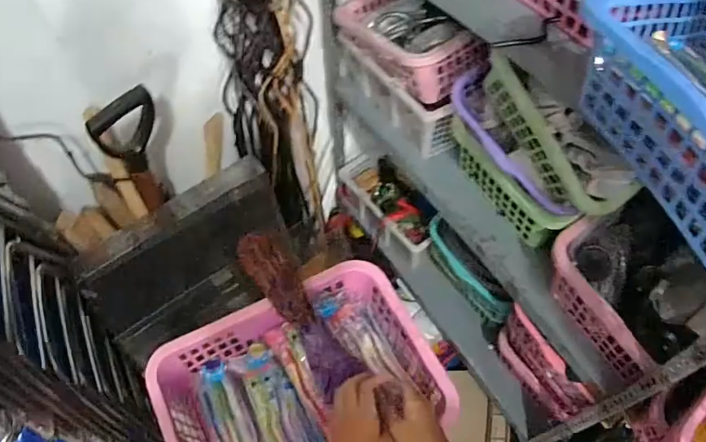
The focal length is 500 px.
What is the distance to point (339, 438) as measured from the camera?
21.10 inches

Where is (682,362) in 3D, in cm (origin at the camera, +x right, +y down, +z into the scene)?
(45.2, 18.6, 55.2)

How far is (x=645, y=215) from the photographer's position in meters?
0.79

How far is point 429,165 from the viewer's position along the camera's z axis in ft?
3.50

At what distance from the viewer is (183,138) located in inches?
44.76

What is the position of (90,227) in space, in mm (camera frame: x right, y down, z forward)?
(-540, 7, 926)

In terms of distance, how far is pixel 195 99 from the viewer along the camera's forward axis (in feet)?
3.47

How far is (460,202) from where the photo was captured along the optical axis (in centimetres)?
102.2

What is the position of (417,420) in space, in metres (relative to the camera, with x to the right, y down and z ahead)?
(0.076, 0.233, 0.547)

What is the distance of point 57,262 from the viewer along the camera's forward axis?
31.96 inches

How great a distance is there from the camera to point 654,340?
668 mm

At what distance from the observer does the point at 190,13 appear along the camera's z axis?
2.980 ft
